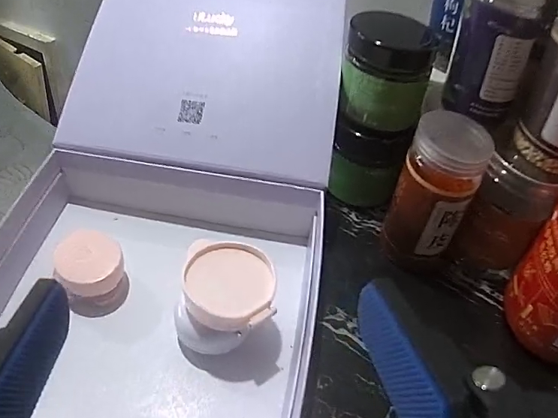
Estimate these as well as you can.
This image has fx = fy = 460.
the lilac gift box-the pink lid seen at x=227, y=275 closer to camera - The pink lid
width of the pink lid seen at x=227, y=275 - 56 millimeters
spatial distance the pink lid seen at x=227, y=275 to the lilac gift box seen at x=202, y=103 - 147 millimeters
